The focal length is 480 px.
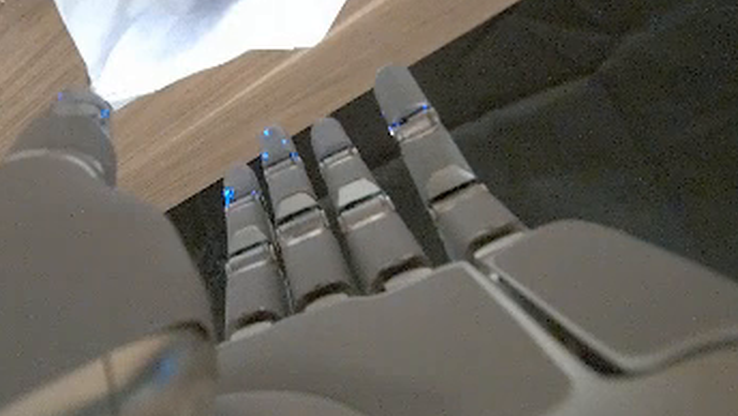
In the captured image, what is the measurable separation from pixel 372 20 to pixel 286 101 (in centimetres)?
10.0

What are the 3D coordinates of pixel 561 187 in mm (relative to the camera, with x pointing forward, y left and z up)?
(438, -150, 16)

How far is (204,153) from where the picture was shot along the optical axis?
41.1cm

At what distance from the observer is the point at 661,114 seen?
42.3 cm

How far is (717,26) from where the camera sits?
41.5 cm

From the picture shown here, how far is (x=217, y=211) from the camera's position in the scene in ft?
1.664

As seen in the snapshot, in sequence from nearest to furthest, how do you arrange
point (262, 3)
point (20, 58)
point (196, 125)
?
1. point (20, 58)
2. point (262, 3)
3. point (196, 125)

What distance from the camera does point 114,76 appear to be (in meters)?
0.219

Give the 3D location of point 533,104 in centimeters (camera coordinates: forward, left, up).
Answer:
(44.0, -13.1, 8.1)

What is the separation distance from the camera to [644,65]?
16.68 inches

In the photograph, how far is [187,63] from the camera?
0.244m

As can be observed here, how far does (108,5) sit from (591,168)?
38.1cm

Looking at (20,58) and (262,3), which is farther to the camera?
(262,3)

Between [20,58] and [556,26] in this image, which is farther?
[556,26]

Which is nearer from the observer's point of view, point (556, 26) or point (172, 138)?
point (172, 138)

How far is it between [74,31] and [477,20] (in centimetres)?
34.6

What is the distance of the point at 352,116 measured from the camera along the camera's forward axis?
482 mm

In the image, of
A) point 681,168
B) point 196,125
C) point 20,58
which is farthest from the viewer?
point 681,168

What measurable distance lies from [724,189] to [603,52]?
12.4cm

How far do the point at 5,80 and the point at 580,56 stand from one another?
41.6cm

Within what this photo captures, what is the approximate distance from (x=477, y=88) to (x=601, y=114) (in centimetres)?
9.4

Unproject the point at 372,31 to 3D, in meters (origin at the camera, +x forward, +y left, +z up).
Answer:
(0.353, 0.001, 0.119)

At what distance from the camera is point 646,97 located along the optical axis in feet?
1.393
